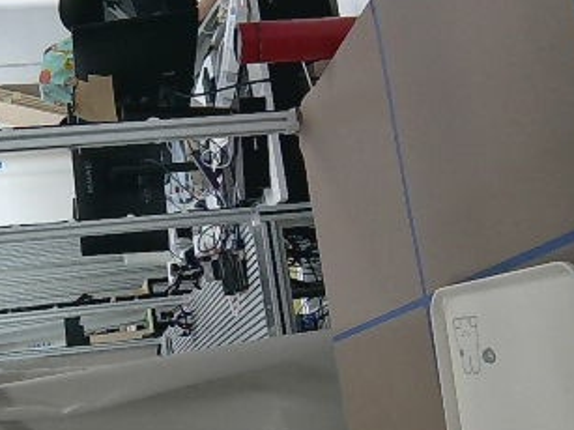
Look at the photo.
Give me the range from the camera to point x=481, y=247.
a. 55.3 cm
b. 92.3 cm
b
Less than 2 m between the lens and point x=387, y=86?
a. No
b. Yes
b
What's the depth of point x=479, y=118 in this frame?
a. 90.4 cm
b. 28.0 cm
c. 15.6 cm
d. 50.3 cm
a
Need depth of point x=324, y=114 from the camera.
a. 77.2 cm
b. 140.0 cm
b
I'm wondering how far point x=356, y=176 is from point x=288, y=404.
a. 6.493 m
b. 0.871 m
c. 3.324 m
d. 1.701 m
b
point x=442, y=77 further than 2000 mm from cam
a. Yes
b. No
b
